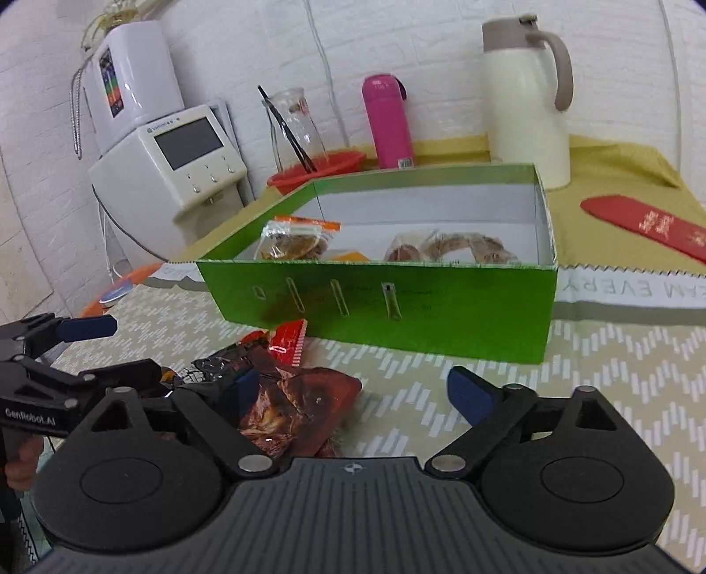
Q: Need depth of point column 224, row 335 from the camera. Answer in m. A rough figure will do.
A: 0.28 m
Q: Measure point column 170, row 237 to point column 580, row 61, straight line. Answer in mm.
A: 901 mm
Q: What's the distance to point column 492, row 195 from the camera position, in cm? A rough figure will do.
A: 32 cm
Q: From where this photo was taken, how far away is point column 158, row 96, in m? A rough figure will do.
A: 0.56 m
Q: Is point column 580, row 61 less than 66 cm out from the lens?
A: yes
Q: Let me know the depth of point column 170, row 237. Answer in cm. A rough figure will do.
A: 68 cm
